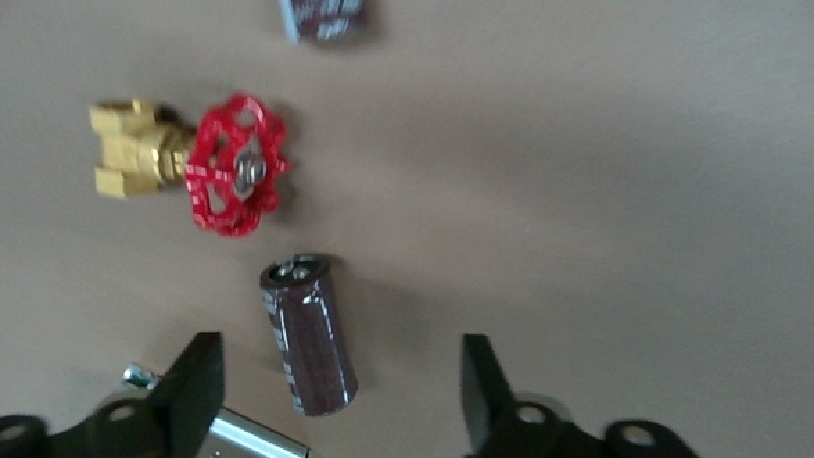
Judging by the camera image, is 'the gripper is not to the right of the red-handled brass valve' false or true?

false

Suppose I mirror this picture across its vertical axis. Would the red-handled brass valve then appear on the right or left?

right

